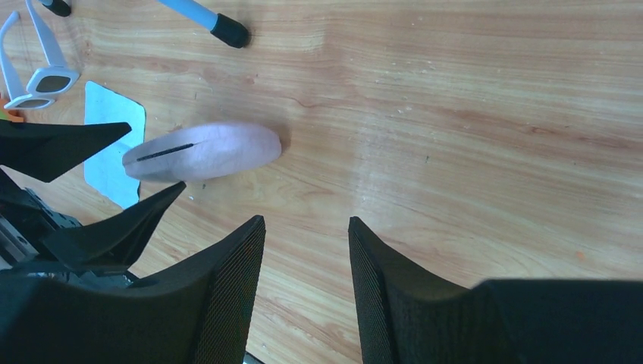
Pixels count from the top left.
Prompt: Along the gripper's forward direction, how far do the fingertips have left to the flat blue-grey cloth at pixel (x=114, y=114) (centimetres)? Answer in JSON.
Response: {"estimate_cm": 23.0}

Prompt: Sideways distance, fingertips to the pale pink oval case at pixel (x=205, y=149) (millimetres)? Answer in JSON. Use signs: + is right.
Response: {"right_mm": -73}

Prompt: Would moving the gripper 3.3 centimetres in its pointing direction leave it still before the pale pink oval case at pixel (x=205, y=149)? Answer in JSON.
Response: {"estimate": true}

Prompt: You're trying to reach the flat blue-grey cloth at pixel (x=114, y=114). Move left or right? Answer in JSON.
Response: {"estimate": "left"}

